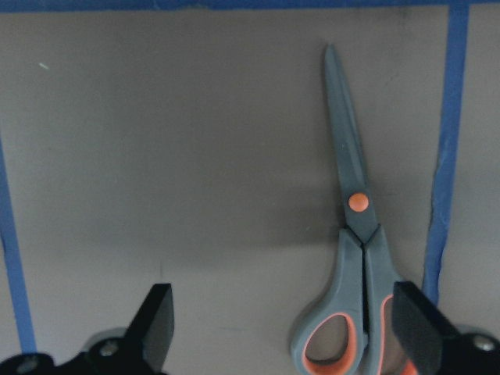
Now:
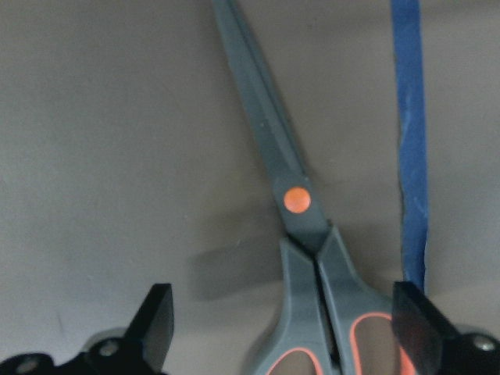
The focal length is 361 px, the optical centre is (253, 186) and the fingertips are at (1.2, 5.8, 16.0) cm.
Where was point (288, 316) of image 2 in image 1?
[337, 287]
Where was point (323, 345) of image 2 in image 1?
[360, 314]
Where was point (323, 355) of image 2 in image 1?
[359, 321]
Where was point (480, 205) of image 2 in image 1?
[486, 225]
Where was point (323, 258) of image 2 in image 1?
[370, 247]
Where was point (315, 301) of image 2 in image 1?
[359, 279]
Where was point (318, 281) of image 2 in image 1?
[363, 265]
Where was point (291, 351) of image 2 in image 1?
[335, 314]
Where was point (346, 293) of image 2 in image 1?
[382, 276]
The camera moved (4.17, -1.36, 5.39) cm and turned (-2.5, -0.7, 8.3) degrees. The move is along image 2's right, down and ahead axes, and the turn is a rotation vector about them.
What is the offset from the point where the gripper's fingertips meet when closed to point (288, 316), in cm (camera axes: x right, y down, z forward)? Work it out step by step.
Match in image 1: (337, 287)
Lens distortion: small
Without the rotation = (337, 287) rotated by (2.5, 0.7, -8.3) degrees = (353, 257)
Parallax in x = 353 - 288 = 65 px
Pixels from centre = 353 - 253 = 100 px
Depth = (focal length * move right - pixels from centre * move ahead) / parallax = (361 * 4.17 - 100 * 5.39) / 65 = (1505.37 - 539) / 65 = 966.37 / 65 = 14.9 cm
Right of the camera = (x - centre x) * depth / focal length = (288 - 253) * 14.9 / 361 = 1.4 cm
Down from the camera = (y - centre y) * depth / focal length = (316 - 186) * 14.9 / 361 = 5.4 cm
Offset = (right, down, depth) - fingertips = (1.4, 5.4, 14.9) - (1.2, 5.8, 16.0) = (0.2, -0.4, -1.1) cm
If I closed now, would that point be between the fingertips? yes
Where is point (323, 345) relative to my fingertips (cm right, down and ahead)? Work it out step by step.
Match in image 1: (360, 314)
Lens distortion: small
Without the rotation = (360, 314) rotated by (2.5, 0.7, -8.3) degrees = (379, 280)
Parallax in y = 280 - 345 = -65 px
Pixels from centre = 280 - 186 = 94 px
Depth = (focal length * move down - pixels from centre * move ahead) / parallax = (361 * (-1.36) - 94 * 5.39) / (-65) = (-490.96 - 506.66) / (-65) = -997.62 / (-65) = 15.3 cm
Right of the camera = (x - centre x) * depth / focal length = (323 - 253) * 15.3 / 361 = 3.0 cm
Down from the camera = (y - centre y) * depth / focal length = (345 - 186) * 15.3 / 361 = 6.7 cm
Offset = (right, down, depth) - fingertips = (3.0, 6.7, 15.3) - (1.2, 5.8, 16.0) = (1.8, 0.9, -0.7) cm
If I closed now, would that point be between the fingertips? yes
